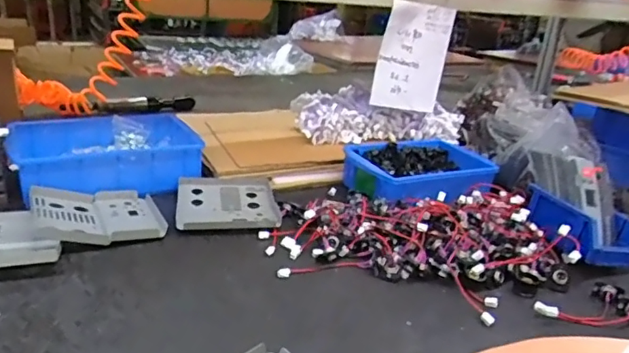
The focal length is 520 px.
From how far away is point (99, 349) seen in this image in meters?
0.524

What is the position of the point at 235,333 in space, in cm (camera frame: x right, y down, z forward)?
(-8.7, 17.2, 56.4)

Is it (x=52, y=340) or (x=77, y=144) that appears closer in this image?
(x=52, y=340)

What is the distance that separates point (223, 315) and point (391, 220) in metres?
0.296

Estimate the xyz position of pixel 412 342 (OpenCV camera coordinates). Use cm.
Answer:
(11.1, 18.8, 58.3)

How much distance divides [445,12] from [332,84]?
1.201 metres

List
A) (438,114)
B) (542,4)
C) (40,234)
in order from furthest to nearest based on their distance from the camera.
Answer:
(542,4) > (438,114) > (40,234)

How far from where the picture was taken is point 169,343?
1.783ft

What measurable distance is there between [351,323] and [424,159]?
1.735 ft

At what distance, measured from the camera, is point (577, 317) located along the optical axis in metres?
0.653

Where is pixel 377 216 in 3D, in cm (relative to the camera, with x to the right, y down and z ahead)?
(9.5, 6.0, 77.5)

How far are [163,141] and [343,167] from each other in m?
0.350

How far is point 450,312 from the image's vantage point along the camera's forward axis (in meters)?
0.640

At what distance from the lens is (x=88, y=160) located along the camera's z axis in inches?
31.78

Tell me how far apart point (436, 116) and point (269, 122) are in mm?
391

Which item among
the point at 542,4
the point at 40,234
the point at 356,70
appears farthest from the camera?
the point at 356,70

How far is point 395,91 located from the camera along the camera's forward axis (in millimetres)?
1116

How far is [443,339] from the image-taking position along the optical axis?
59.3cm

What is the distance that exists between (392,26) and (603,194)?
20.40 inches

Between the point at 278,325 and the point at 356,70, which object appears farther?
the point at 356,70

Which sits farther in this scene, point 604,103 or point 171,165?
point 604,103

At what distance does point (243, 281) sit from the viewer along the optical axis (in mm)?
662

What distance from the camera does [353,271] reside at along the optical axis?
0.705 m
